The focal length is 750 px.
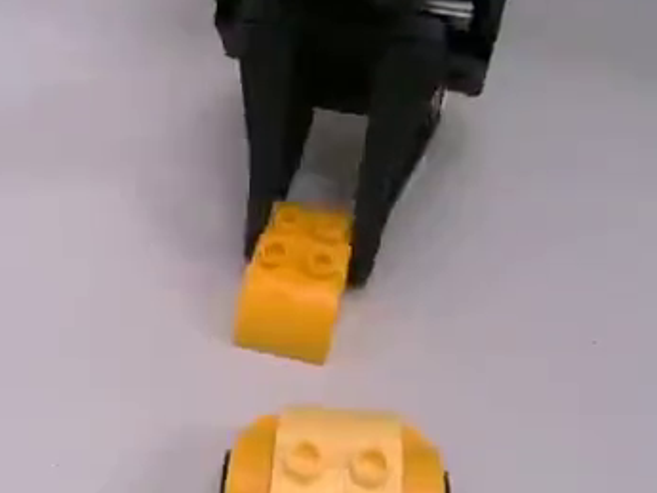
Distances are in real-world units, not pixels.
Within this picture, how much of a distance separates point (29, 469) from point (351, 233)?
127 millimetres

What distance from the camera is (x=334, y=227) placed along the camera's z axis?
0.258 m

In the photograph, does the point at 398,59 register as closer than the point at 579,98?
Yes

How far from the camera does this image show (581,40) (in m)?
0.384

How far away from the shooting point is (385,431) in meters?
0.188

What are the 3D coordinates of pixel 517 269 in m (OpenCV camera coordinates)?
(0.069, 0.009, 0.278)

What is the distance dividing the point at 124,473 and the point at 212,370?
43 millimetres

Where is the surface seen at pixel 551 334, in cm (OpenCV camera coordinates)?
(7.6, 3.0, 25.9)

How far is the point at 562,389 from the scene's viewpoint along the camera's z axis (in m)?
0.244

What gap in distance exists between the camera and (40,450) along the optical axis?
218 mm

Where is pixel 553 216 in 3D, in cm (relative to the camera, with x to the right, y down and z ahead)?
(8.8, -1.2, 29.8)

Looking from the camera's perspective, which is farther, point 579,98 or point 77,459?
point 579,98

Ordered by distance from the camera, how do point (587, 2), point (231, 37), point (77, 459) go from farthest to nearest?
point (587, 2) > point (231, 37) > point (77, 459)

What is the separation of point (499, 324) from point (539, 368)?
0.81 inches

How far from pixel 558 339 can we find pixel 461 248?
0.164ft

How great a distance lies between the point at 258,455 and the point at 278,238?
8.5 cm

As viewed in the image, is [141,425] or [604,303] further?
[604,303]

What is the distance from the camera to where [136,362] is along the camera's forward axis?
0.241m

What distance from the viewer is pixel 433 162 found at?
31.6 cm

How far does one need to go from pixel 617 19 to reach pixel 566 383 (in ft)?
0.775

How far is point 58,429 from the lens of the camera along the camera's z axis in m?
0.223

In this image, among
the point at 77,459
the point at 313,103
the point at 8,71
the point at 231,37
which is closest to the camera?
the point at 77,459

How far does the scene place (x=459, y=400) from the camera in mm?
239
